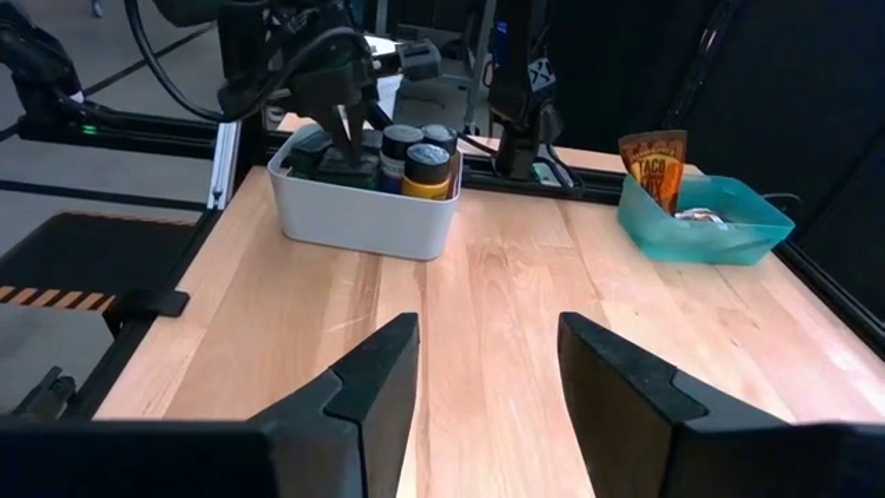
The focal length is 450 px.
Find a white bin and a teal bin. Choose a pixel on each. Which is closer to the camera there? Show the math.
White bin: at (333, 215), depth ≈ 45.2 cm
Teal bin: at (671, 240), depth ≈ 54.5 cm
Compare the depths: 45.2 < 54.5
Closer to the camera: white bin
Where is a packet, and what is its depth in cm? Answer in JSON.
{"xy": [653, 151], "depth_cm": 56.4}
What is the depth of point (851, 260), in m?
1.447
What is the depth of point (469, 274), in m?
0.482
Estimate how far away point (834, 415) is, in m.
0.402
